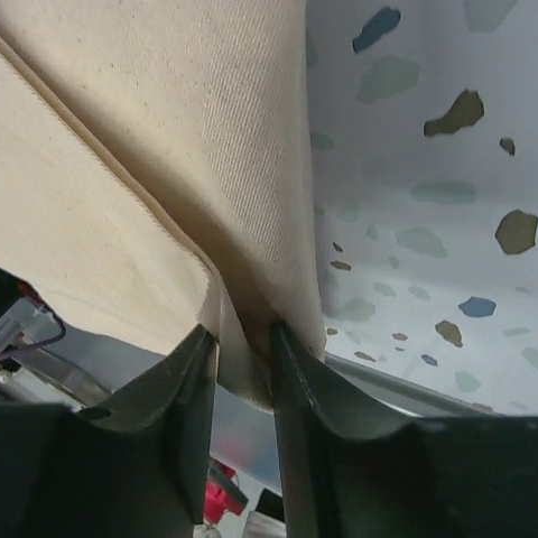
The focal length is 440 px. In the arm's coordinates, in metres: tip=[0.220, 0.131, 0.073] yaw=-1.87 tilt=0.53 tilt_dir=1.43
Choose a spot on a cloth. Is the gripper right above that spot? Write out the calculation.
Cloth: pixel (109, 146)
Where the gripper would land: (242, 329)
Offset right in the picture ≈ -0.060 m
Offset up in the picture ≈ 0.040 m
Picture right, in the arm's axes = (cos(yaw), sin(yaw)) = (cos(-1.87), sin(-1.87)) = (-0.295, -0.956)
Picture up, in the arm's axes = (-sin(yaw), cos(yaw)) = (0.956, -0.295)
Move = offset right × picture right + offset up × picture up = -0.060 × (-0.295, -0.956) + 0.040 × (0.956, -0.295) = (0.056, 0.046) m
Target = tip + move = (0.220, 0.131) + (0.056, 0.046) = (0.276, 0.177) m
Length of the move = √(0.056² + 0.046²) = 0.072 m
Lined up (within 0.02 m)? 0.072 ≥ 0.02, so no
